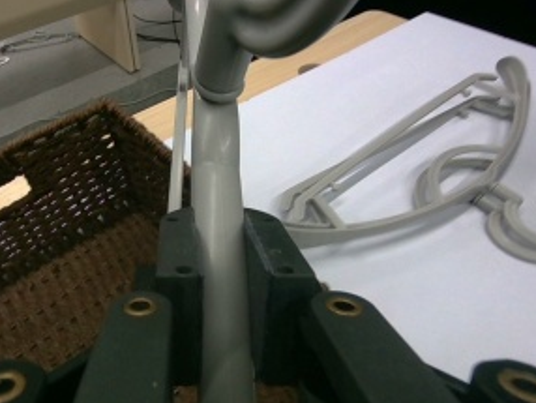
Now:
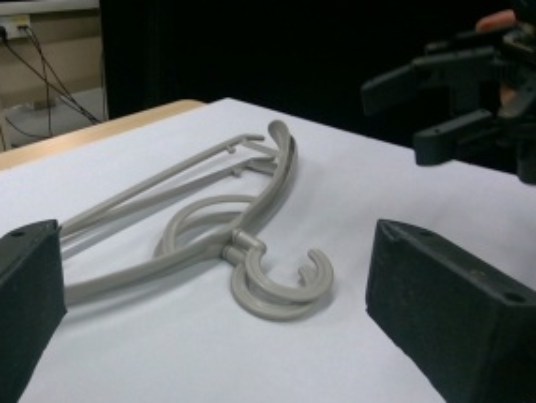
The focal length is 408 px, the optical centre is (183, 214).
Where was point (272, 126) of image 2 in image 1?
[502, 63]
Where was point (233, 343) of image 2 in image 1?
[501, 278]
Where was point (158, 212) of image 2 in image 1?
[401, 153]
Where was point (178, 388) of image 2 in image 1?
[467, 308]
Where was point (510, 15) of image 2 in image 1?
out of view
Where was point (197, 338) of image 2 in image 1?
[470, 271]
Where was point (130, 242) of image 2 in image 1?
[386, 183]
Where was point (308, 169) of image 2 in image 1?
out of view
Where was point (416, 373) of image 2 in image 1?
out of view
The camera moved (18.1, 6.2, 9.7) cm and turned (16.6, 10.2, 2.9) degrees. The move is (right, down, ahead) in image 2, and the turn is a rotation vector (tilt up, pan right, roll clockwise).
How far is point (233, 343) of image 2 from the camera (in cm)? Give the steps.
Same point in image 1: (501, 278)
Lens distortion: small
Without the rotation = (501, 278) rotated by (-16.6, -10.2, -2.9) degrees = (422, 379)
Disparity in x = 422 - 233 = 189 px
Pixels from centre = 422 - 183 = 239 px
Depth = (focal length * move right - pixels from centre * move ahead) / disparity = (408 * 18.1 - 239 * 9.7) / 189 = (7384.8 - 2318.3) / 189 = 5066.5 / 189 = 26.8 cm
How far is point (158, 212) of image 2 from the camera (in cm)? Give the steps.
Same point in image 1: (401, 153)
Lens distortion: small
Without the rotation = (401, 153) rotated by (-16.6, -10.2, -2.9) degrees = (314, 264)
Disparity in x = 314 - 158 = 156 px
Pixels from centre = 314 - 183 = 131 px
Depth = (focal length * move right - pixels from centre * move ahead) / disparity = (408 * 18.1 - 131 * 9.7) / 156 = (7384.8 - 1270.7) / 156 = 6114.1 / 156 = 39.2 cm
